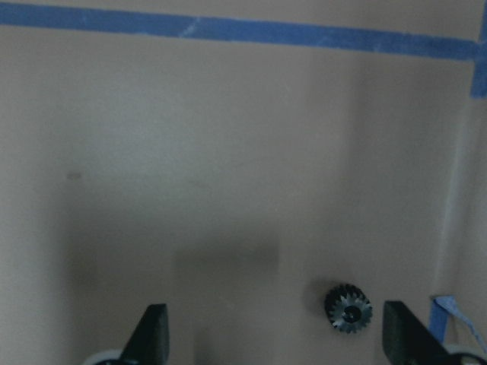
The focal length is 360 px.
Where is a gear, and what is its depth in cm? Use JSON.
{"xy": [347, 306], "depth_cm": 18.6}
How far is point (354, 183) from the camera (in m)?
0.18
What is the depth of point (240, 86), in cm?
16.9
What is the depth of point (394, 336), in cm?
12.3
